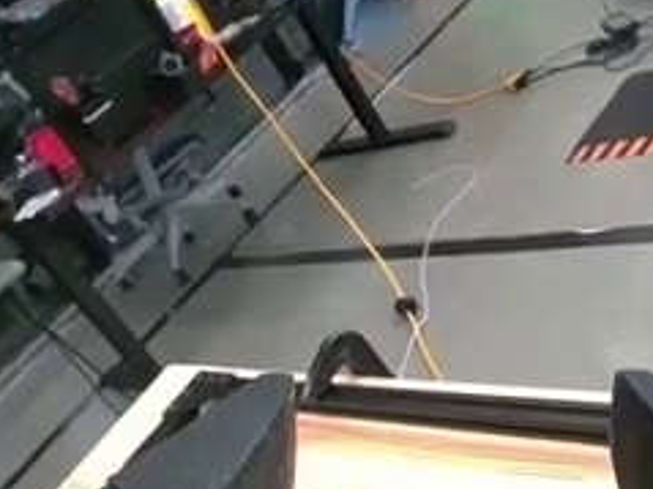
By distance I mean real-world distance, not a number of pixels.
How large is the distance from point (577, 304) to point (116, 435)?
5.074ft

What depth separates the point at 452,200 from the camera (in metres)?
3.073

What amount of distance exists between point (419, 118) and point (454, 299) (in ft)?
4.895

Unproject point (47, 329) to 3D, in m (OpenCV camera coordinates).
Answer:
(-1.152, 0.354, 3.763)

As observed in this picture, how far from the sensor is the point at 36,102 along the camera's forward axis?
250.8cm

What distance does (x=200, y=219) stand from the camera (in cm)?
407.3

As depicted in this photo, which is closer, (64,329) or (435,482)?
(435,482)

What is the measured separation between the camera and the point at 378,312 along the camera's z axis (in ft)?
8.916

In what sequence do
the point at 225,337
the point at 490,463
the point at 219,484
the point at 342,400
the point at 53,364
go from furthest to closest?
the point at 53,364 → the point at 225,337 → the point at 342,400 → the point at 490,463 → the point at 219,484

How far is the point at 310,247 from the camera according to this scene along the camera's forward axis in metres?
3.382

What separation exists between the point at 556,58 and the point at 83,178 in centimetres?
201.4

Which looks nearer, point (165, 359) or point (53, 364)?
point (165, 359)

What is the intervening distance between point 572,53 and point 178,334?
6.237 feet

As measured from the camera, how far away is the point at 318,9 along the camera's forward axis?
3615 millimetres

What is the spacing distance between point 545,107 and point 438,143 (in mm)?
471

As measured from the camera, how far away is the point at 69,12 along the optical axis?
2.456 meters

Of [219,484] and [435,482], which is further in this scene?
[435,482]

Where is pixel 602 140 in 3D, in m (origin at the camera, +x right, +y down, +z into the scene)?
(0.902, -0.337, 2.848)

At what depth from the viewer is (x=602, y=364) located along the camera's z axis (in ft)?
6.515

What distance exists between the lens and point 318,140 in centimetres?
431.9

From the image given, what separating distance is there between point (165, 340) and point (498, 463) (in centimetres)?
286.7

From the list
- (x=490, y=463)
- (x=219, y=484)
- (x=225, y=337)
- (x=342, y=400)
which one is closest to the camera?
(x=219, y=484)

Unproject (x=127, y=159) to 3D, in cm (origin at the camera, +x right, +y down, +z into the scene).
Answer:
(-56.9, -24.3, 260.1)
